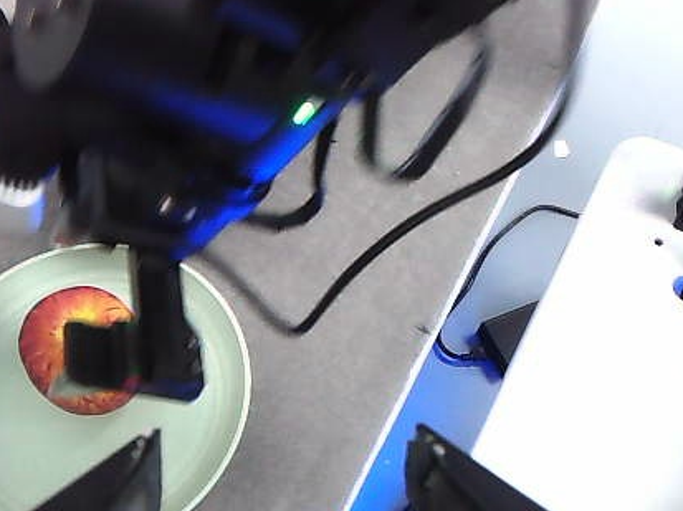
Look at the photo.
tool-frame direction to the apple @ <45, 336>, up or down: Down.
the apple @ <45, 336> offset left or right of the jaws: 13.9 centimeters to the left.
